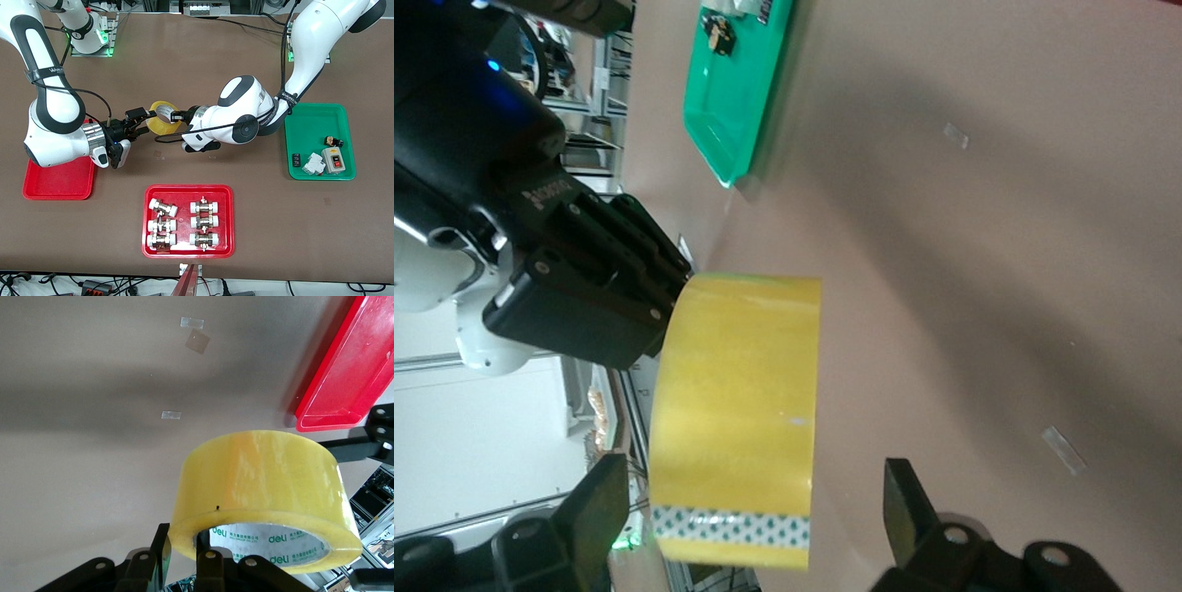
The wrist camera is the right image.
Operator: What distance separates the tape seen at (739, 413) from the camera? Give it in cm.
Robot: roughly 14.5 cm
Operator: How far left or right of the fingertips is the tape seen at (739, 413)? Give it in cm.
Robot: left: 0.5 cm
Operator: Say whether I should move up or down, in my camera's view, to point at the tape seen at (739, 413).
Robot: up
